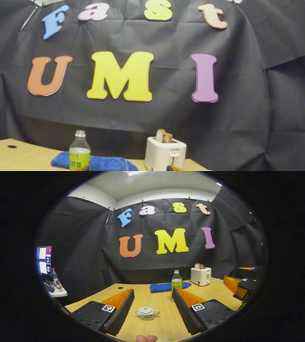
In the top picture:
the point at <36, 33> further from lens than the bottle near <79, 152>
A. No B. Yes
B
Compute the depth of the point at <26, 27> in camera coordinates.
A. 97 cm B. 51 cm
A
At what distance from the camera does the point at <131, 35> appear?
A. 92 cm B. 50 cm C. 167 cm
A
